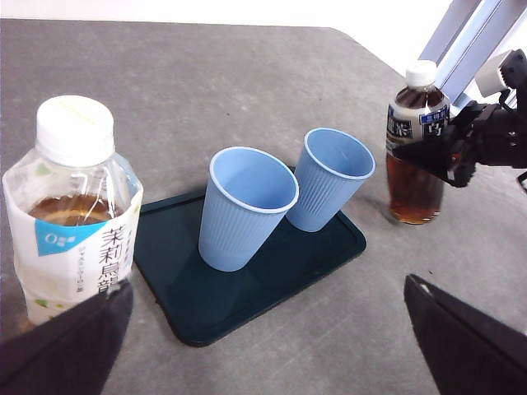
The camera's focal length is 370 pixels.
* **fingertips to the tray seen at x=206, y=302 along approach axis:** 191 millimetres
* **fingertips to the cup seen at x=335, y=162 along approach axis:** 334 millimetres
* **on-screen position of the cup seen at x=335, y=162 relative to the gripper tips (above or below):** Above
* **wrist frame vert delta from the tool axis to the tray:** Down 145 millimetres
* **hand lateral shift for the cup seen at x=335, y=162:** Right 78 millimetres
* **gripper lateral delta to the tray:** Left 61 millimetres
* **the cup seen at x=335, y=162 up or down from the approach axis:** Down
